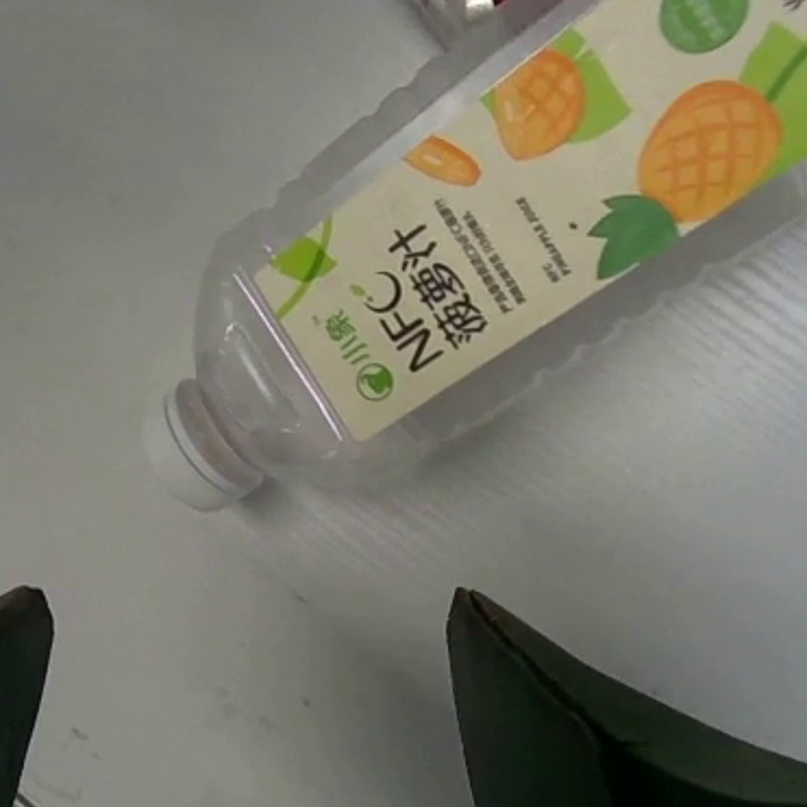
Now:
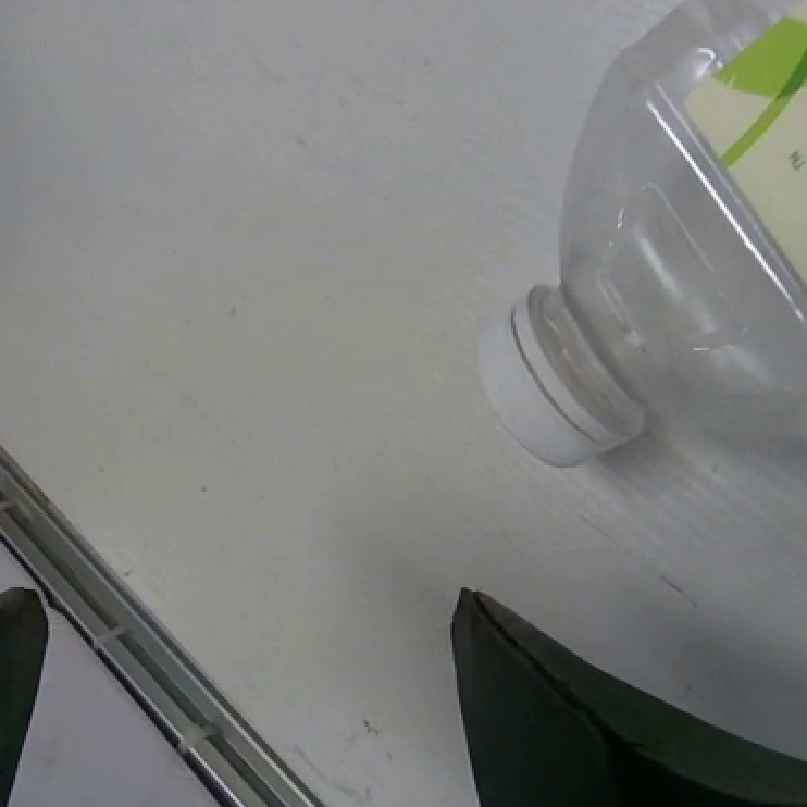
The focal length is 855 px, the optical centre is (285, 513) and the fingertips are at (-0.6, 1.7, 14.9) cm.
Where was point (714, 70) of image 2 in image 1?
[270, 259]
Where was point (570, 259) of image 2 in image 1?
[201, 365]
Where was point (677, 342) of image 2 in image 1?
[271, 426]
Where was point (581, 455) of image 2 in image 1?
[222, 502]
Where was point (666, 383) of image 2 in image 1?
[272, 453]
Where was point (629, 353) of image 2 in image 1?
[243, 432]
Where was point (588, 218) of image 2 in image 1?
[209, 338]
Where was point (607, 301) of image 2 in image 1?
[225, 395]
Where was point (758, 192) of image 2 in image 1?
[297, 336]
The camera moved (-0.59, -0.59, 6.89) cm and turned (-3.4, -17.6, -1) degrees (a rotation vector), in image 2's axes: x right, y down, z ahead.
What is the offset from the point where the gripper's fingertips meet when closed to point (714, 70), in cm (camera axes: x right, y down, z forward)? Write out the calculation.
In image 1: (270, 259)
Lens distortion: small
Corrected for the turn = (270, 259) rotated by (3.4, 17.6, 1) degrees = (548, 192)
Disparity in x = 548 - 714 = -166 px
Pixels from centre = 548 - 285 = 263 px
Depth = (focal length * move right - pixels from centre * move ahead) / disparity = (855 * (-0.59) - 263 * 6.89) / (-166) = (-504.45 - 1812.07) / (-166) = -2316.52 / (-166) = 14.0 cm
Right of the camera ≈ 7.2 cm
Down from the camera ≈ -7.4 cm
From the fingertips = (right, down, depth) - fingertips = (7.2, -7.4, 14.0) - (-0.6, 1.7, 14.9) = (7.8, -9.1, -0.9) cm
Is that point where the fingertips would close? no
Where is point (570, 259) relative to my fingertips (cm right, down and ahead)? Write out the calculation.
In image 1: (201, 365)
Lens distortion: small
Corrected for the turn = (201, 365) rotated by (3.4, 17.6, 1) degrees = (470, 309)
Disparity in x = 470 - 570 = -100 px
Pixels from centre = 470 - 285 = 185 px
Depth = (focal length * move right - pixels from centre * move ahead) / disparity = (855 * (-0.59) - 185 * 6.89) / (-100) = (-504.45 - 1274.65) / (-100) = -1779.1 / (-100) = 17.8 cm
Right of the camera = (x - centre x) * depth / focal length = (570 - 285) * 17.8 / 855 = 5.9 cm
Down from the camera = (y - centre y) * depth / focal length = (259 - 513) * 17.8 / 855 = -5.3 cm
From the fingertips = (right, down, depth) - fingertips = (5.9, -5.3, 17.8) - (-0.6, 1.7, 14.9) = (6.5, -7.0, 2.9) cm
Is that point where the fingertips would close? no
